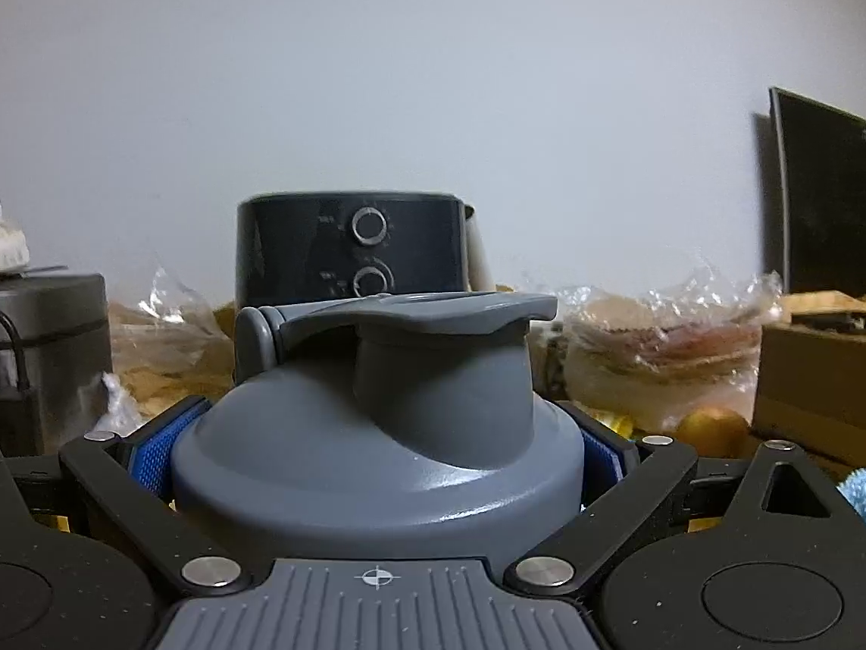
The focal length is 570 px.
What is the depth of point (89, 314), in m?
0.555
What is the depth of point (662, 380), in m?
0.509
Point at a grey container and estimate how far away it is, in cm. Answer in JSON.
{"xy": [59, 312], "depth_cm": 48.4}
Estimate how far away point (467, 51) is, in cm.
103.8
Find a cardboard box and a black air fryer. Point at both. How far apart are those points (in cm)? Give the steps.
Cardboard box: at (850, 373), depth ~ 27.8 cm
Black air fryer: at (303, 246), depth ~ 54.5 cm
Gap across the image ~ 40.5 cm
Depth gap = 54.5 - 27.8 = 26.7 cm
Straight-line distance = sqrt(gap across the image**2 + depth gap**2) = sqrt(40.5**2 + 26.7**2) = 48.5 cm
